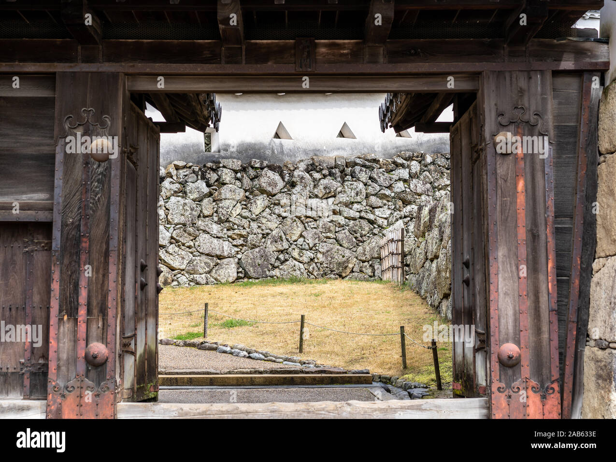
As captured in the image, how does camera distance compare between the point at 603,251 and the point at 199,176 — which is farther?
the point at 199,176

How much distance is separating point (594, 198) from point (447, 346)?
6.39 meters

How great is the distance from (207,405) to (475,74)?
12.3 feet

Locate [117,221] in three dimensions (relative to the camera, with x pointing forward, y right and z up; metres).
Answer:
(4.76, -1.65, 0.08)

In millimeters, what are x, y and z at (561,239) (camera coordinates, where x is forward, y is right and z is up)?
(4870, 2238, -75)

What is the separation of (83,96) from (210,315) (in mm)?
10154

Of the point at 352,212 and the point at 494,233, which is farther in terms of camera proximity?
the point at 352,212

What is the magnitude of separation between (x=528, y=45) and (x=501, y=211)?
1.53m

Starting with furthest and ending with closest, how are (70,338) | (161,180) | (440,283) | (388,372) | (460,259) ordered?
1. (161,180)
2. (440,283)
3. (388,372)
4. (460,259)
5. (70,338)

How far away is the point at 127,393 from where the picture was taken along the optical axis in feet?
16.8

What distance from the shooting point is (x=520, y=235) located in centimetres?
475

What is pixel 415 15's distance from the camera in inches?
193

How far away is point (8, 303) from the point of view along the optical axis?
15.8 ft

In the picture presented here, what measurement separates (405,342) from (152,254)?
591 centimetres

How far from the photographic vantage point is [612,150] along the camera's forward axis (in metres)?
4.68

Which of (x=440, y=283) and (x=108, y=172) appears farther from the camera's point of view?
(x=440, y=283)

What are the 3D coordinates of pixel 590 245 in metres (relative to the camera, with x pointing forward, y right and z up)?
(4.80, 2.46, -0.13)

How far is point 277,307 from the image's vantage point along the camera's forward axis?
14677 millimetres

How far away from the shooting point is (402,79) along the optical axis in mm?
5038

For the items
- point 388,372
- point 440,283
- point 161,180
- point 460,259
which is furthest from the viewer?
point 161,180

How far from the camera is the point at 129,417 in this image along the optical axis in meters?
4.59

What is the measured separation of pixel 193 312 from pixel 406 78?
10.9 m

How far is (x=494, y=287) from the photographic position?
186 inches
